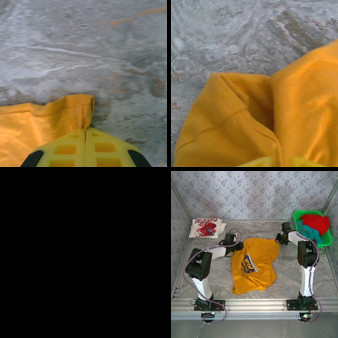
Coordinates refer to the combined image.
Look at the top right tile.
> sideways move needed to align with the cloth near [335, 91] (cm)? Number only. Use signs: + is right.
4.0
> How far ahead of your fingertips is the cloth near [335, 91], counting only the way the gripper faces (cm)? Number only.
5.2
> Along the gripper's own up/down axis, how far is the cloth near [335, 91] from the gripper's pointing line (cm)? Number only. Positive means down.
-2.1
